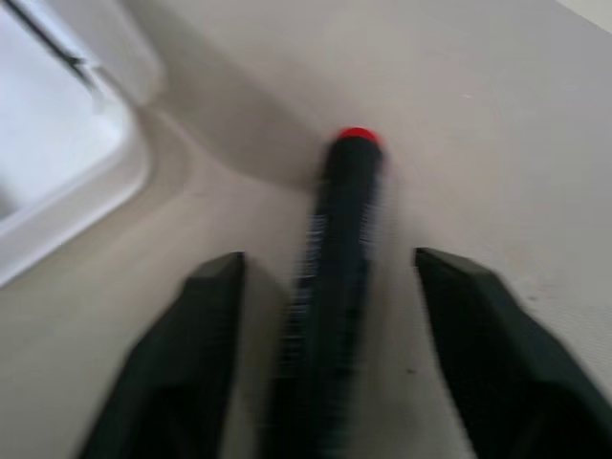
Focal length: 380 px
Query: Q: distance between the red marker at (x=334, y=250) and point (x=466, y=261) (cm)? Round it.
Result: 3 cm.
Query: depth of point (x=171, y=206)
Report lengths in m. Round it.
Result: 0.11 m.
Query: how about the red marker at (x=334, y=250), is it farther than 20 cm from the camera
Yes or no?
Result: No.
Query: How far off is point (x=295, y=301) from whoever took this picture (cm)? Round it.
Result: 9 cm.
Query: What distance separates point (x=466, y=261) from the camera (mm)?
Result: 86 mm.
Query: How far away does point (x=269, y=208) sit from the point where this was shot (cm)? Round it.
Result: 11 cm.
